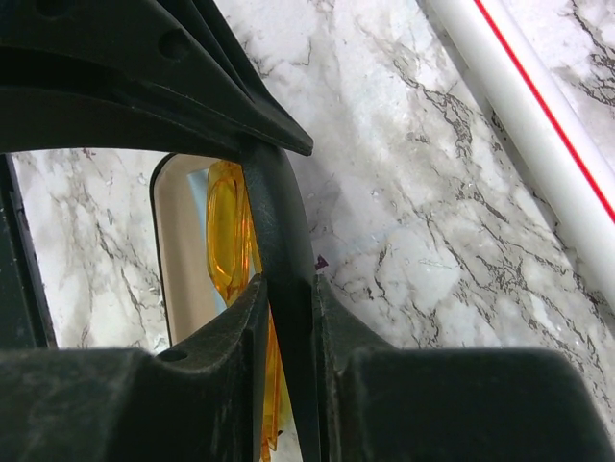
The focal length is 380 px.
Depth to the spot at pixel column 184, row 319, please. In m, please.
0.201m.
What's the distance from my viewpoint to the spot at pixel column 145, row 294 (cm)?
24.9cm.
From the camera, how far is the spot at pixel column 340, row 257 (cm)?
20.7cm.
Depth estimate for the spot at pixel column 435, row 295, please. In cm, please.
18.9cm.
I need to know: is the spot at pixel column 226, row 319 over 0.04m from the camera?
Yes.
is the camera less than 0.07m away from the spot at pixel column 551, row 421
Yes.
